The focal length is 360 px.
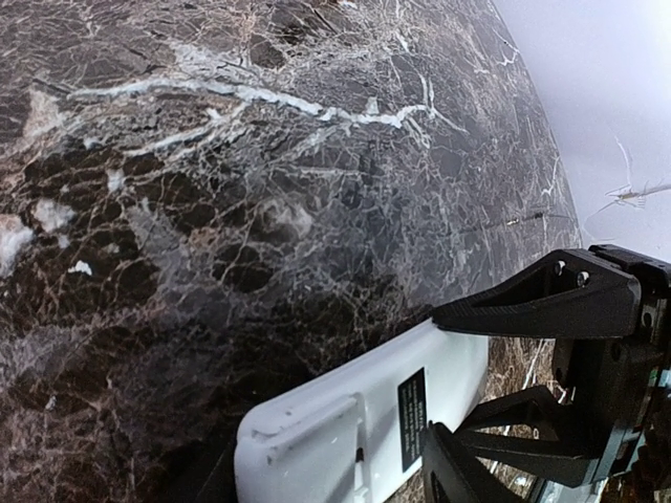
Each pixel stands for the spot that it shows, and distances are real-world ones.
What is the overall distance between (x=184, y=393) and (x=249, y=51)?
0.119m

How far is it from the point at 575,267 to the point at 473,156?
0.126 meters

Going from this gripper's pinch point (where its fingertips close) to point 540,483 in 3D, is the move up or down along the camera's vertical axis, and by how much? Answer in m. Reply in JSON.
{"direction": "down", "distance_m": 0.178}

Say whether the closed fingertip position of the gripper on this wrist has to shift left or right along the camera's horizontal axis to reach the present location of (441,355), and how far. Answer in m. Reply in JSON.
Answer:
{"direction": "right", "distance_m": 0.041}

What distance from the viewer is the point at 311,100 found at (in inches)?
5.37

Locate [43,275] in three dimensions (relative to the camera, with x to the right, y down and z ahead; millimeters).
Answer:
(-70, 5, 70)

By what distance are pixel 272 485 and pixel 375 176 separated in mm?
125

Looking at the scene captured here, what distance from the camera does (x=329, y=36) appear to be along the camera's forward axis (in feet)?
0.495

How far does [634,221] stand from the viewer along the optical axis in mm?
464

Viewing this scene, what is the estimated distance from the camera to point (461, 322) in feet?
0.413

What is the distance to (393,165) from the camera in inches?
6.49

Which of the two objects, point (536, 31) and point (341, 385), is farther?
point (536, 31)

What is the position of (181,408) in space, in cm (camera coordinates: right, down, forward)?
(-4.0, 4.3, 8.8)

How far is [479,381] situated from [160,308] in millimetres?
142

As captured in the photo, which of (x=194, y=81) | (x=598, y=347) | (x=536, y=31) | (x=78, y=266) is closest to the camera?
(x=78, y=266)

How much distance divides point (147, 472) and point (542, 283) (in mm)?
169

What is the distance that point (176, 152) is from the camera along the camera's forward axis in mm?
98

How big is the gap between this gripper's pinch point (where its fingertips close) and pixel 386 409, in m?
0.019

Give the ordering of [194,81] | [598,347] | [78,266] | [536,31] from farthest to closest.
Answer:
[536,31] → [598,347] → [194,81] → [78,266]

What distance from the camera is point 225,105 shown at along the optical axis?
0.111 metres

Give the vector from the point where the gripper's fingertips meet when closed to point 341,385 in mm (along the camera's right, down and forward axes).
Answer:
(2, -18, 1)

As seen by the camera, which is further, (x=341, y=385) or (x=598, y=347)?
(x=598, y=347)

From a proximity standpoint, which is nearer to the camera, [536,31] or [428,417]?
[428,417]

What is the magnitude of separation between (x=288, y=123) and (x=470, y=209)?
5.28 inches

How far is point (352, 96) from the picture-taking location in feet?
0.504

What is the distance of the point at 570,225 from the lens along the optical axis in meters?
0.431

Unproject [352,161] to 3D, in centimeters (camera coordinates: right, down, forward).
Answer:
(1.1, -3.8, 14.6)
